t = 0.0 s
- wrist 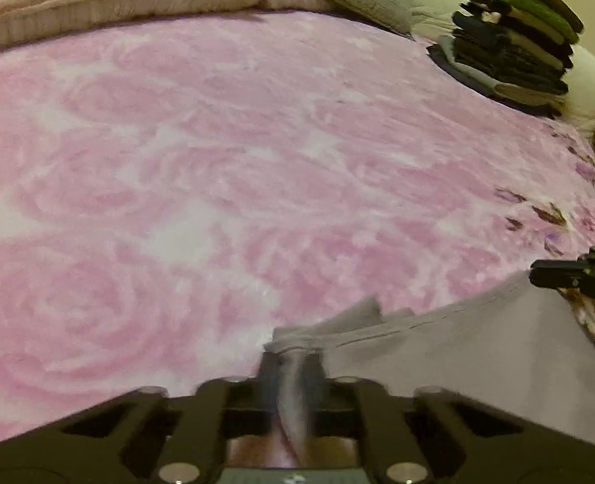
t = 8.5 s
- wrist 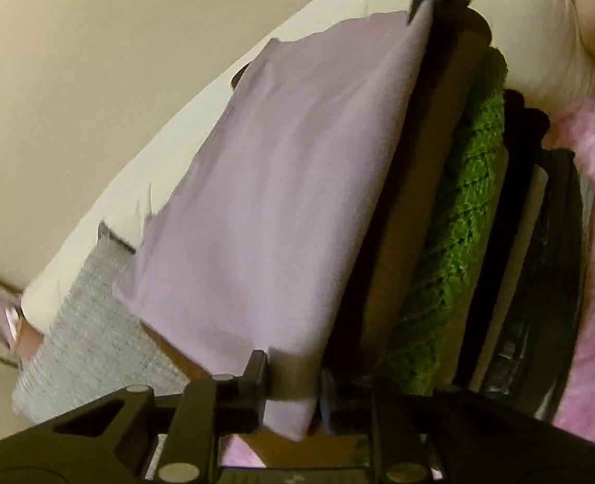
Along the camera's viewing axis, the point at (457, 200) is 6.8 in out.
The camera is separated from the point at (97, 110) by 23.8 in.
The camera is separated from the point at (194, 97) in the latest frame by 23.6 in.
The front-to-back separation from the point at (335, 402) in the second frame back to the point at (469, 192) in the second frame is 3.0 in.
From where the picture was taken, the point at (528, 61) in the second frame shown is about 16.1 in away.
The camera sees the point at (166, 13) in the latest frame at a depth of 19.8 in.
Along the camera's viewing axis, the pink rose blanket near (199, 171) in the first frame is 11.1 in out.
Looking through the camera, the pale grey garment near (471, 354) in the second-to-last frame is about 7.8 in away.
